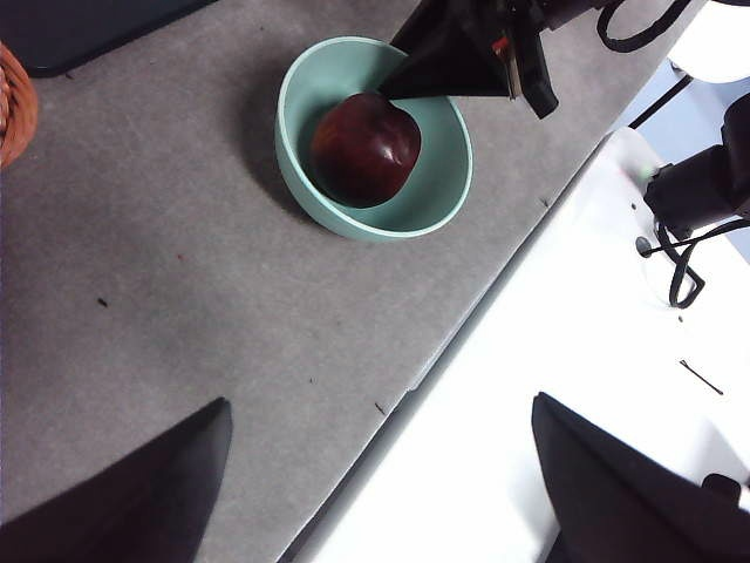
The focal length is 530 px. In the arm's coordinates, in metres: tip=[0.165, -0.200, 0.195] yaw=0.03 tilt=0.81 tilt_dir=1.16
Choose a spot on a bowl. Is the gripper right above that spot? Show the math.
Bowl: pixel (340, 67)
Where the gripper would land: (244, 449)
Gap right in the picture ≈ 0.027 m
Gap up in the picture ≈ 0.214 m
Picture right, in the arm's axes = (cos(yaw), sin(yaw)) = (cos(0.03), sin(0.03)) = (1.000, 0.030)
Picture up, in the arm's axes = (-sin(yaw), cos(yaw)) = (-0.030, 1.000)
Move = gap right × picture right + gap up × picture up = 0.027 × (1.000, 0.030) + 0.214 × (-0.030, 1.000) = (0.021, 0.215) m
Target = tip + move = (0.165, -0.200) + (0.021, 0.215) = (0.186, 0.015) m
Distance to move = √(0.021² + 0.215²) = 0.216 m
Lined up (within 0.02 m)? 0.216 ≥ 0.02, so no
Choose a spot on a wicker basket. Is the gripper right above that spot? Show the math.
Wicker basket: pixel (19, 110)
Where the gripper would land: (244, 449)
Gap right in the picture ≈ -0.111 m
Gap up in the picture ≈ 0.120 m
Picture right, in the arm's axes = (cos(yaw), sin(yaw)) = (cos(0.03), sin(0.03)) = (1.000, 0.030)
Picture up, in the arm's axes = (-sin(yaw), cos(yaw)) = (-0.030, 1.000)
Move = gap right × picture right + gap up × picture up = -0.111 × (1.000, 0.030) + 0.120 × (-0.030, 1.000) = (-0.115, 0.117) m
Target = tip + move = (0.165, -0.200) + (-0.115, 0.117) = (0.050, -0.083) m
Distance to move = √((-0.115)² + 0.117²) = 0.164 m
Lined up (within 0.02 m)? 0.164 ≥ 0.02, so no
